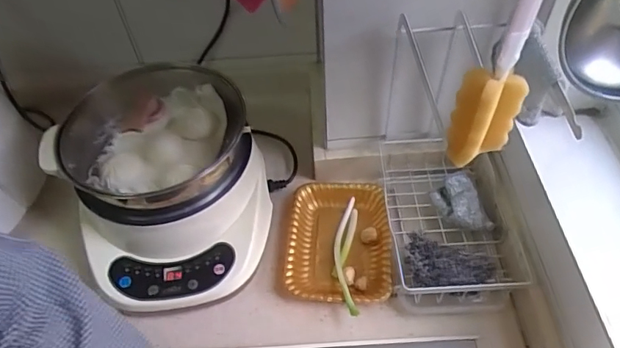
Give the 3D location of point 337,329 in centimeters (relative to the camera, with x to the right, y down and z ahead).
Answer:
(3.5, 19.7, 60.0)

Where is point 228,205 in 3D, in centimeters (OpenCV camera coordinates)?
(-10.7, 4.2, 62.0)

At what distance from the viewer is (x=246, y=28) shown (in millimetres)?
819

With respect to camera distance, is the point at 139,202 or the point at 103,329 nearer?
the point at 103,329

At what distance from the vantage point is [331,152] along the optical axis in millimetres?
725

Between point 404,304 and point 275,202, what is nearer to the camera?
point 404,304

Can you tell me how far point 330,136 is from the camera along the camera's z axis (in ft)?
2.345

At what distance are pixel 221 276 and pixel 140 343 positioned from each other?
0.162 m

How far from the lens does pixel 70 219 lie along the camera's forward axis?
2.835 ft

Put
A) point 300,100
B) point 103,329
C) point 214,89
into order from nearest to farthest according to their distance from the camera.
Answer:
point 103,329 < point 214,89 < point 300,100

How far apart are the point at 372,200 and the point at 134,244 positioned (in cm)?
34.2

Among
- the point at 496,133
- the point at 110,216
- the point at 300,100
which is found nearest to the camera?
the point at 496,133

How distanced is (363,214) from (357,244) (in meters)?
0.054

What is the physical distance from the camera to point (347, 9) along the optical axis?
2.090 ft

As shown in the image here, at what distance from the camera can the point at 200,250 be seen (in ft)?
2.040

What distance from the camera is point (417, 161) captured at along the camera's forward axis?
0.732m

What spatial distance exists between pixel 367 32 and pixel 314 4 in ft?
0.580

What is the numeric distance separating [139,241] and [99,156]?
134 millimetres

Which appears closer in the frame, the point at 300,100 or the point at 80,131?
the point at 80,131

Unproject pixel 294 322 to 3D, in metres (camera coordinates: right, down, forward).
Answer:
(-0.021, 0.193, 0.613)

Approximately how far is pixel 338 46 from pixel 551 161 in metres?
0.322

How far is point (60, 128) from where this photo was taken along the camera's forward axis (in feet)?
2.045

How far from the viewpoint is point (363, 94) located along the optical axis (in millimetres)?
650
